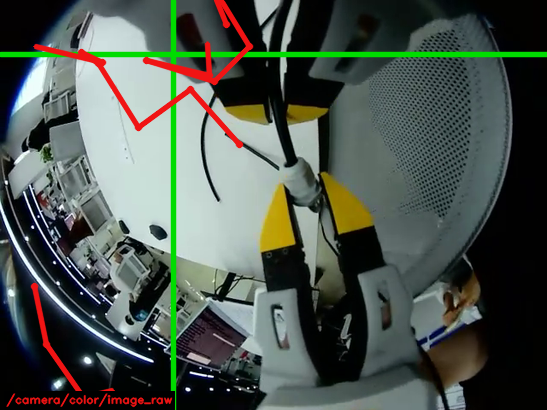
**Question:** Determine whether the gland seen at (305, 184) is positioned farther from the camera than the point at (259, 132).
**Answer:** No

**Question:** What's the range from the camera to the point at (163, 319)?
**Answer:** 4118 millimetres

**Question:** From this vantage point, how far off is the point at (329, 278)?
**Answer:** 1655 millimetres

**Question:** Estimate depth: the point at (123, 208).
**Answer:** 673 millimetres

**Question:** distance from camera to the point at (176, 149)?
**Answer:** 378 millimetres

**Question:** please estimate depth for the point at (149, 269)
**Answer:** 2187 millimetres

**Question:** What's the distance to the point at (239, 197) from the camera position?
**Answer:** 404 millimetres

